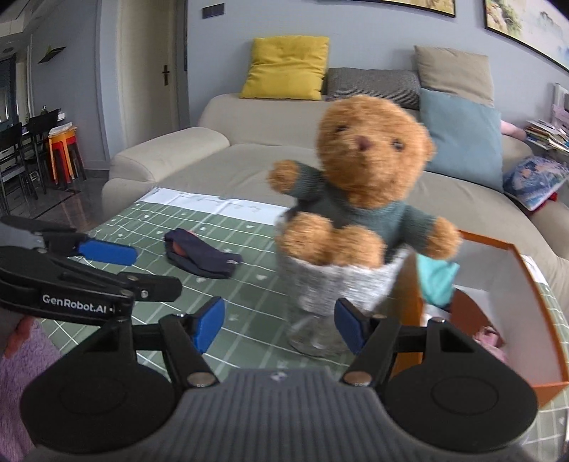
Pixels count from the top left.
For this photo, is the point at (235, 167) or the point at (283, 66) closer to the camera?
the point at (235, 167)
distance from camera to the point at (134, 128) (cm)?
222.4 centimetres
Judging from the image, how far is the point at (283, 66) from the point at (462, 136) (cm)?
94.2 centimetres
